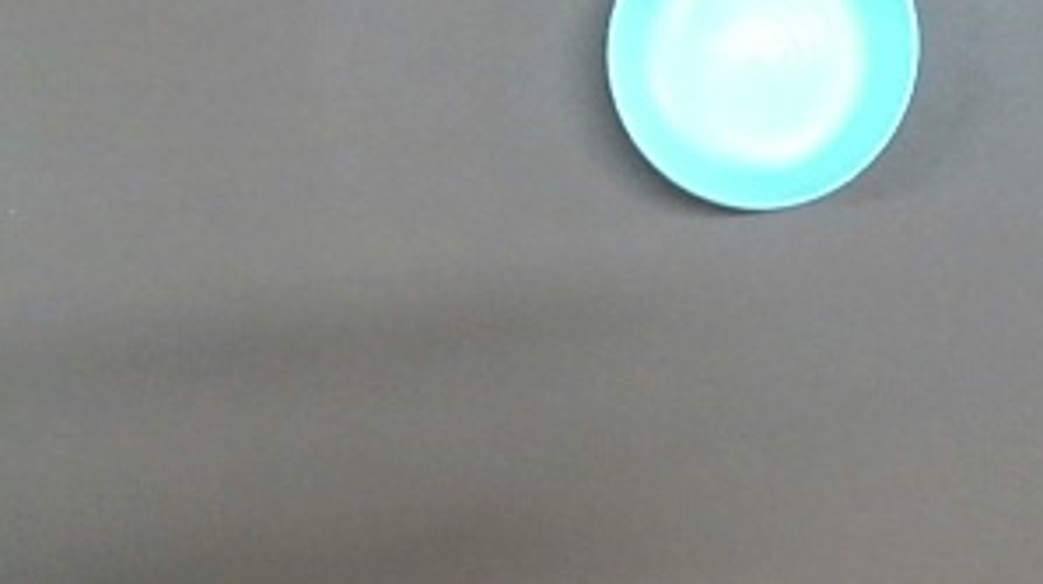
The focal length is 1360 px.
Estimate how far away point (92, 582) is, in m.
0.62
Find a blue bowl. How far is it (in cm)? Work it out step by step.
Position in the image: (764, 50)
Edge pixels: (608, 73), (920, 28)
Size in pixels = √((920 - 608)² + (73 - 28)²) = 315 px
True size ≈ 12.5 cm
Depth = focal length × true size / size in pixels = 1360 × 12.5 / 315 = 54.0 cm
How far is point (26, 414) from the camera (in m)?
0.60
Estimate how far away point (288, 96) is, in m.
0.57
